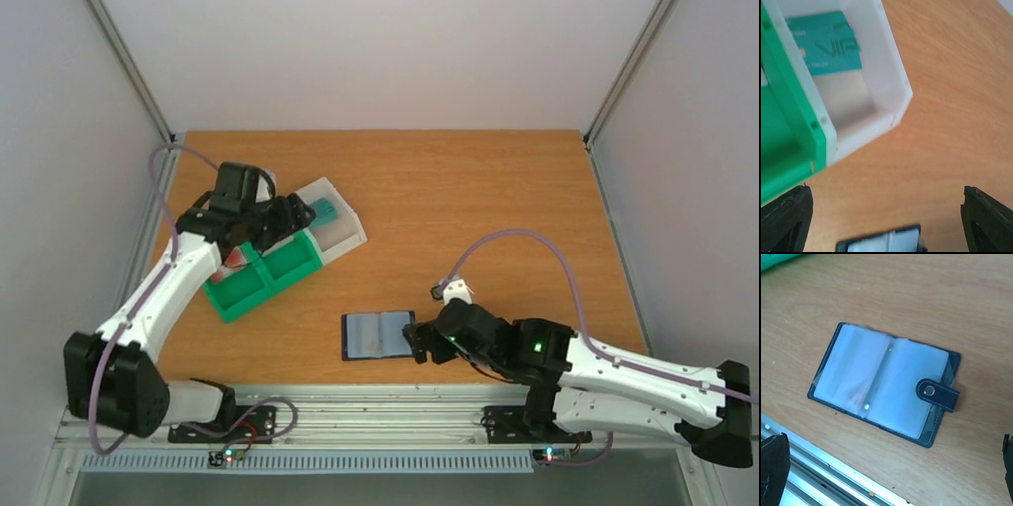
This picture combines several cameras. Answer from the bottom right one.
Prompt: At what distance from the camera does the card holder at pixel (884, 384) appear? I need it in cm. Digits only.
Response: 25.4

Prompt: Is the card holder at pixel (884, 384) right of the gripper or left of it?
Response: left

